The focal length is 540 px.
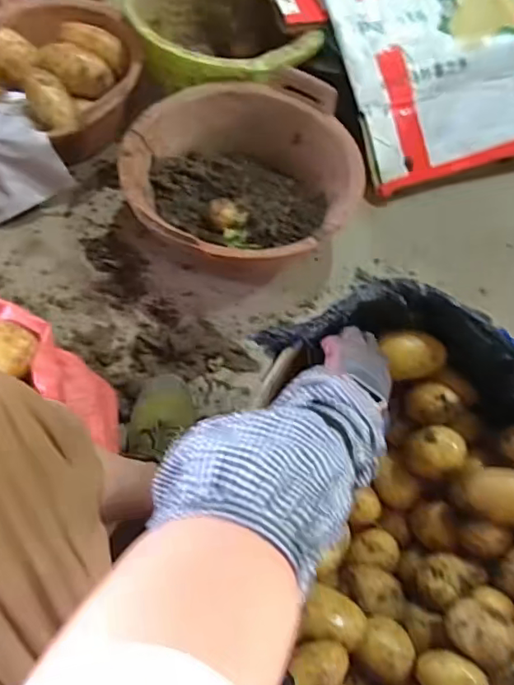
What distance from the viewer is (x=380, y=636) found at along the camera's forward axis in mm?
548

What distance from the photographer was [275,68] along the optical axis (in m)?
0.938

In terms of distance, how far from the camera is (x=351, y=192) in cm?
90.5

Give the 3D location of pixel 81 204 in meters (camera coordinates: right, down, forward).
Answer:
(-0.321, -0.251, 0.984)

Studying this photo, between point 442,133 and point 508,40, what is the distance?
183mm

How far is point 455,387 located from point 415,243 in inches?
15.00

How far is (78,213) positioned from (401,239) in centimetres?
58.2

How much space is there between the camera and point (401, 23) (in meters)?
1.029

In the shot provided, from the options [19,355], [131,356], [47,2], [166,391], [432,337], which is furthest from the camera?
[47,2]

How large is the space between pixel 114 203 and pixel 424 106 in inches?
23.98

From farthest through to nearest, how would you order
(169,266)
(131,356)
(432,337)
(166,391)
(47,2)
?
(47,2)
(169,266)
(131,356)
(166,391)
(432,337)

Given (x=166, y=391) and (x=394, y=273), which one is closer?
(x=166, y=391)

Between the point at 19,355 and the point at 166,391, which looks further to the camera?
the point at 166,391

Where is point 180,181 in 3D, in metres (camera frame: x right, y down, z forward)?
(-0.138, -0.288, 0.977)

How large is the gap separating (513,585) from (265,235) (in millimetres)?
607

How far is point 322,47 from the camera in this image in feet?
3.485

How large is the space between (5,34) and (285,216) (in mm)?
608

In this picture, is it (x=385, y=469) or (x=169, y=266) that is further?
(x=169, y=266)

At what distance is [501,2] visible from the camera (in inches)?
42.70

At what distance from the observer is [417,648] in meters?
0.588

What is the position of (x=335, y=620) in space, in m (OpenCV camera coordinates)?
(0.075, 0.267, 0.515)

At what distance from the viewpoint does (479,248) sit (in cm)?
96.3

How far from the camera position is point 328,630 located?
0.514 m
